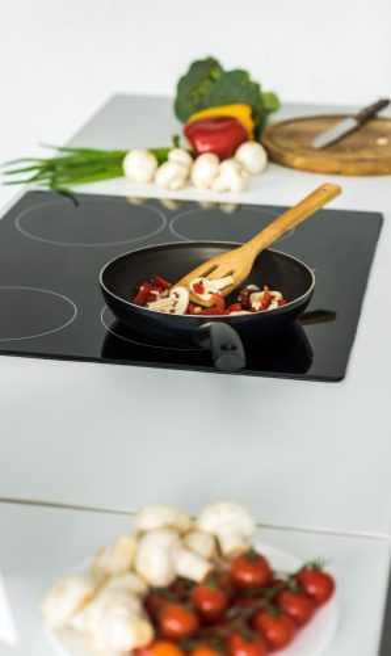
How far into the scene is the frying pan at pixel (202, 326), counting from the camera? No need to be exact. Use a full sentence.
Measured from the camera, the frying pan at pixel (202, 326) is 166cm away.
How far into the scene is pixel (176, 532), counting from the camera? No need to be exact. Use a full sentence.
The distance between the lens and pixel (176, 532) is 136cm.
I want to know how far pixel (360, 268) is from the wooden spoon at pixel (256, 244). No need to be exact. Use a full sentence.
The vector from pixel (360, 268) to the wooden spoon at pixel (256, 244) has a length of 16cm.
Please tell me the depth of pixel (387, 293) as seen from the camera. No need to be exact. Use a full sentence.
The distance between the lens and pixel (387, 293) is 187cm.
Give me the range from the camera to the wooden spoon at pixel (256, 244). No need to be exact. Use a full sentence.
From where the picture was taken, the wooden spoon at pixel (256, 244) is about 184cm away.
